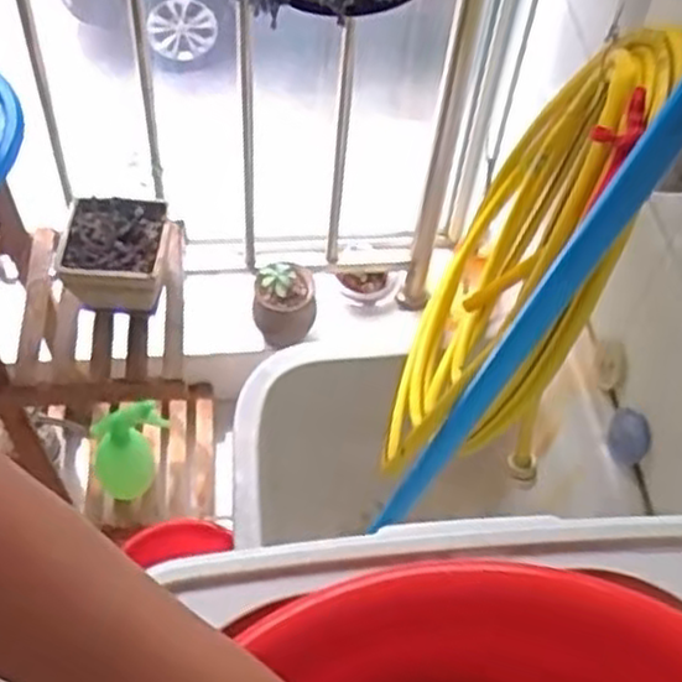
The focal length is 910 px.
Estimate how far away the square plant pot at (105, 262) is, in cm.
108.1
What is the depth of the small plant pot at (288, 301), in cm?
138.2
